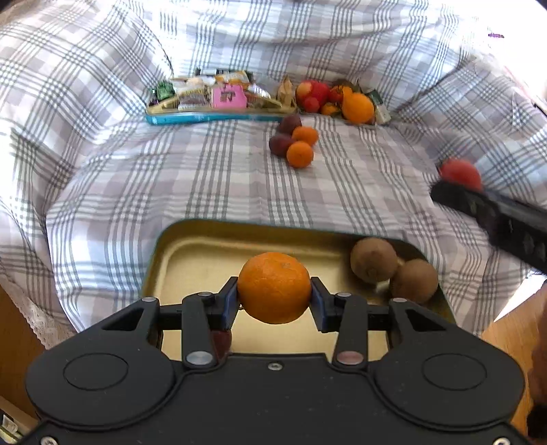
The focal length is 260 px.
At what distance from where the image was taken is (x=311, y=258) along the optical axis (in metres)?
0.280

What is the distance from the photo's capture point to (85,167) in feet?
1.031

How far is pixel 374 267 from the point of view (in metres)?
0.247

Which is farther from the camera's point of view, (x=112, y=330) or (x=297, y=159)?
(x=297, y=159)

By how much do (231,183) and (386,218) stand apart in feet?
0.686

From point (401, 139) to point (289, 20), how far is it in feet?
1.259

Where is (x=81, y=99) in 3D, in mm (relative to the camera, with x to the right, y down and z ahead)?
(-322, -205, 292)

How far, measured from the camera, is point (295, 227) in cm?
26.8

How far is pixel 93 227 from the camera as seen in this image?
0.239 metres

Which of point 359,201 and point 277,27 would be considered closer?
point 359,201

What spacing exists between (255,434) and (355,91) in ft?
2.021

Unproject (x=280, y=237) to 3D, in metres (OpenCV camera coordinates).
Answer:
(0.004, 0.015, 0.273)

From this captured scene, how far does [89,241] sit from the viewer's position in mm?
232

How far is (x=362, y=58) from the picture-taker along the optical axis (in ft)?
1.655

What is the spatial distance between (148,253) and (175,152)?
17.7 centimetres

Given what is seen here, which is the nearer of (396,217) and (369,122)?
(396,217)

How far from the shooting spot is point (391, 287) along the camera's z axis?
0.253m
